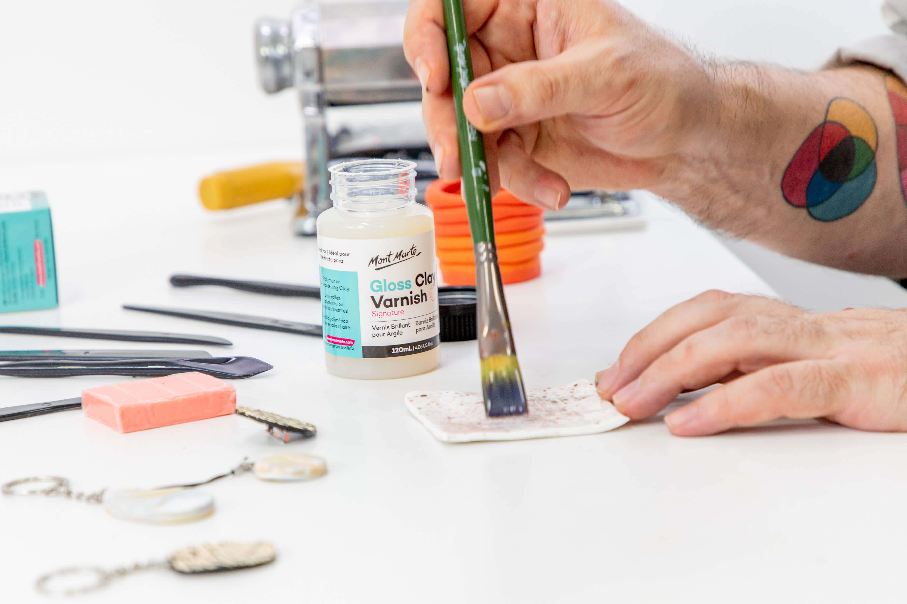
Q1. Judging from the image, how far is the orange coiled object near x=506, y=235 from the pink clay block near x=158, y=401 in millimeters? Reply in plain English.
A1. Best guess: 271 mm.

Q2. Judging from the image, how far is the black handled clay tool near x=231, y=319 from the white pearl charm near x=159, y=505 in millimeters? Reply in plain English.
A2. Best guess: 221 mm.

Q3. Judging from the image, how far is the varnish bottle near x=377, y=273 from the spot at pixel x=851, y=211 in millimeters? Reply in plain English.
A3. Best guess: 323 mm.

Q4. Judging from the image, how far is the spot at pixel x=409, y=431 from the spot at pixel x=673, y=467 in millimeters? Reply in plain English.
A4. Best guess: 106 mm.

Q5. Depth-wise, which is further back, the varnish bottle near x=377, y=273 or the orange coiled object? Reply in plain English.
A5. Probably the orange coiled object.

